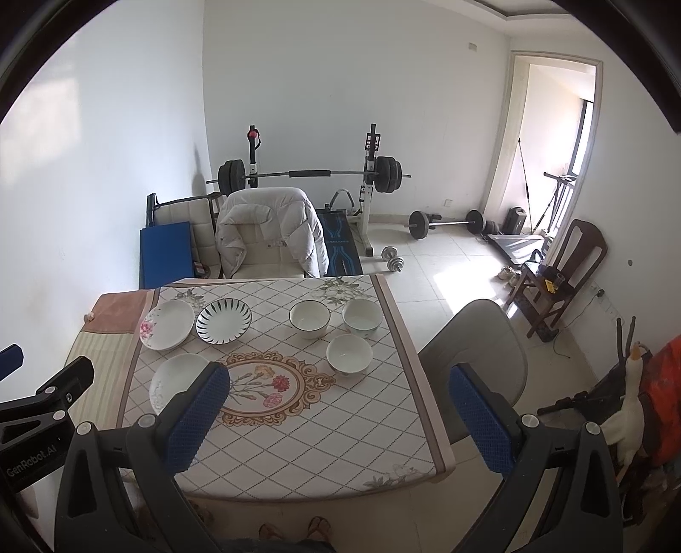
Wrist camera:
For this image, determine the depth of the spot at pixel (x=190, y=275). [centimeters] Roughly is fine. Approx. 123 cm
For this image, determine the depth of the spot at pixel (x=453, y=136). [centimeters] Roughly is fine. Approx. 217 cm
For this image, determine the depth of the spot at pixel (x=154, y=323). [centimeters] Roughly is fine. Approx. 71 cm
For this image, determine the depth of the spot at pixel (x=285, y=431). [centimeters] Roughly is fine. Approx. 53 cm
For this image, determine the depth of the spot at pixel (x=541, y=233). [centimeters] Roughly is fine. Approx. 294 cm
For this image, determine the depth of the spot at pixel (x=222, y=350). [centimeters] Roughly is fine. Approx. 68 cm
